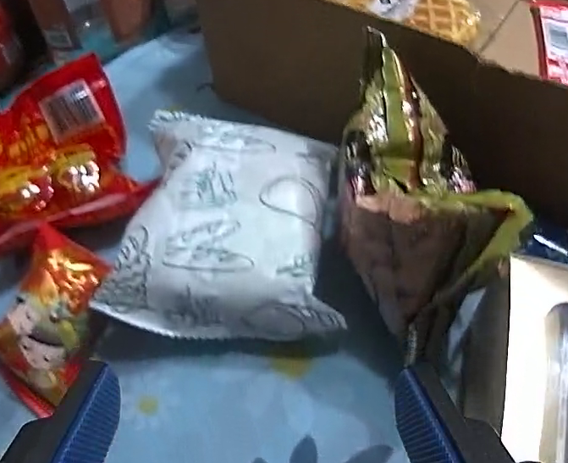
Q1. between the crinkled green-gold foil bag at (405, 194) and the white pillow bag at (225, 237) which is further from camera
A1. white pillow bag

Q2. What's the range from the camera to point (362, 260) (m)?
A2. 0.163

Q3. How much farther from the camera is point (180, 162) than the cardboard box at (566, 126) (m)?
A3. 0.038

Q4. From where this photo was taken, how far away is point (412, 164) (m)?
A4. 0.160

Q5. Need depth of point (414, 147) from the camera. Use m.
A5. 0.160

